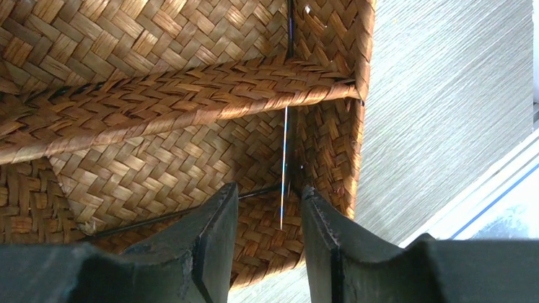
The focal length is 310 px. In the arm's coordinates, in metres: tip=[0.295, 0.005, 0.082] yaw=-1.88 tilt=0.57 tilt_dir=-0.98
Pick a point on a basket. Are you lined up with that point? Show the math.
Basket: at (141, 73)
Going straight down, the gripper lands at: (228, 138)
Offset right in the picture: about -0.048 m
Offset up in the picture: about 0.048 m
Picture right, in the arm's axes = (cos(yaw), sin(yaw)) = (cos(-1.88), sin(-1.88)) = (-0.304, -0.953)
Picture up, in the arm's axes = (-sin(yaw), cos(yaw)) = (0.953, -0.304)
Move = offset right * picture right + offset up * picture up = -0.048 * (-0.304, -0.953) + 0.048 * (0.953, -0.304) = (0.060, 0.031) m
New position = tip + move = (0.295, 0.005) + (0.060, 0.031) = (0.355, 0.036) m
Distance to move = sqrt(0.060^2 + 0.031^2) = 0.068 m
Lined up (within 0.02 m)? 0.068 >= 0.02, so no
